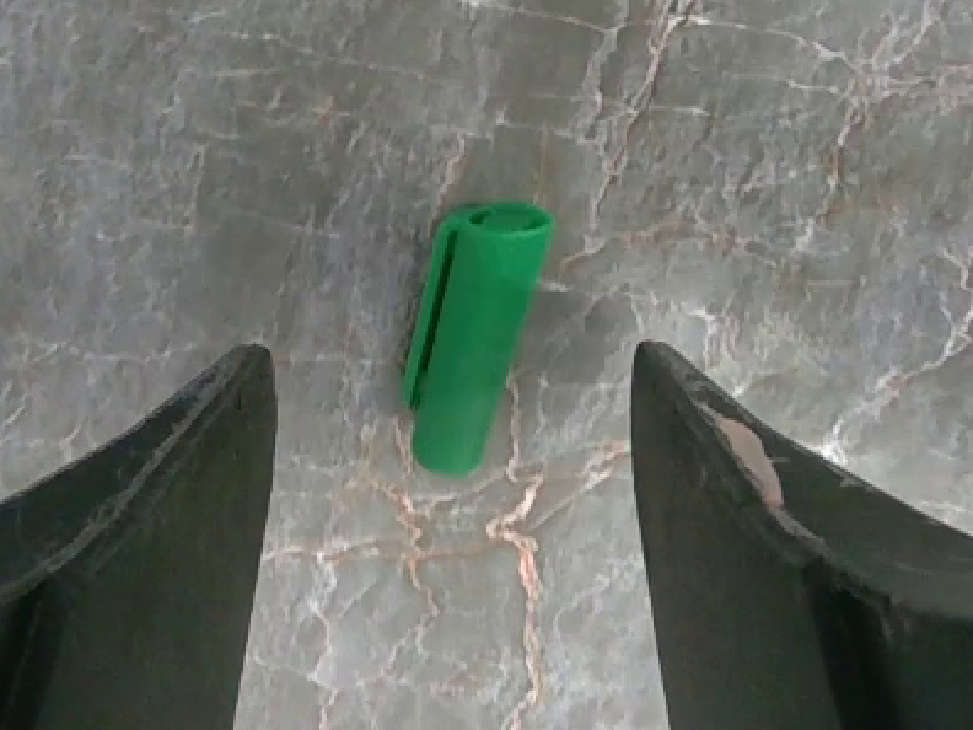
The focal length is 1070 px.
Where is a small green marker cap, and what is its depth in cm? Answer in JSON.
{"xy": [487, 244], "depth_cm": 13.9}
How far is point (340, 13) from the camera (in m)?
0.13
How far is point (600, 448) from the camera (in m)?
0.17
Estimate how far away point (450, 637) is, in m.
0.18
